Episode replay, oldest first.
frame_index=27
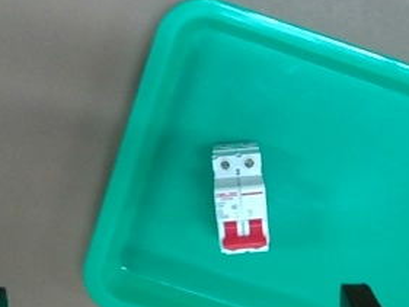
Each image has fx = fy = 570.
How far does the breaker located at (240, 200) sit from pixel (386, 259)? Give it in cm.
15.9
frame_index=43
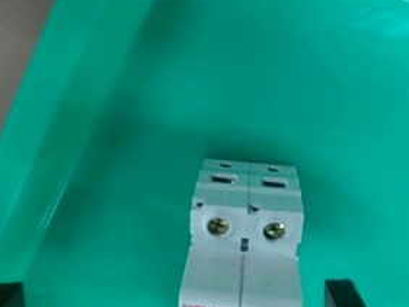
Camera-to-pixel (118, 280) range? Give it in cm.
24.2
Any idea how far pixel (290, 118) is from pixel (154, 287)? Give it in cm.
9.2
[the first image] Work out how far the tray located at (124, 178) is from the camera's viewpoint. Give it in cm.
43.4
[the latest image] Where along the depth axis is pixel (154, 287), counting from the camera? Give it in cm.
24.1
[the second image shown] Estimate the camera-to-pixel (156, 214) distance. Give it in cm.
22.8
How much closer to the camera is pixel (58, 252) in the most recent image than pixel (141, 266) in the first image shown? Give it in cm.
24.3
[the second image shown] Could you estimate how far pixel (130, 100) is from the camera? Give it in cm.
21.2
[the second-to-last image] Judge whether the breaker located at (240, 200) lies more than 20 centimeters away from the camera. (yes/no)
yes
